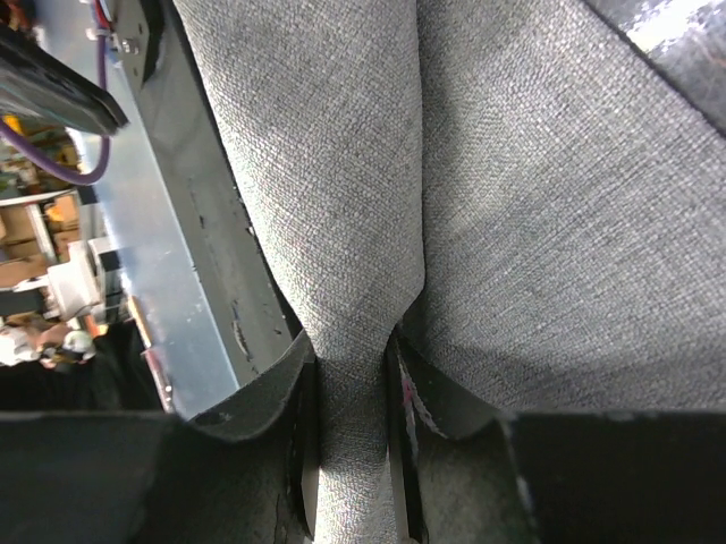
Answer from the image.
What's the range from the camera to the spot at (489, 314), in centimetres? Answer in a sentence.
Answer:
Along the camera's viewing axis, the spot at (489, 314) is 11.8 centimetres out.
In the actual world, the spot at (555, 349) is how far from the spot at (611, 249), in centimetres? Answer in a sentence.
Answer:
The actual distance between the spot at (555, 349) and the spot at (611, 249) is close to 2.8 centimetres.
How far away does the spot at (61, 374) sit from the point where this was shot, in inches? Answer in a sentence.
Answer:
The camera sees the spot at (61, 374) at a depth of 35.7 inches.
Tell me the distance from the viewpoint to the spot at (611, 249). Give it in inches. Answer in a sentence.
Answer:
Relative to the camera, the spot at (611, 249) sits at a depth of 3.5 inches.
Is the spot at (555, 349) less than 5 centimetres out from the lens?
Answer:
no
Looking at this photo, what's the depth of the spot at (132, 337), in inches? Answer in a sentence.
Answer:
Along the camera's viewing axis, the spot at (132, 337) is 38.4 inches out.
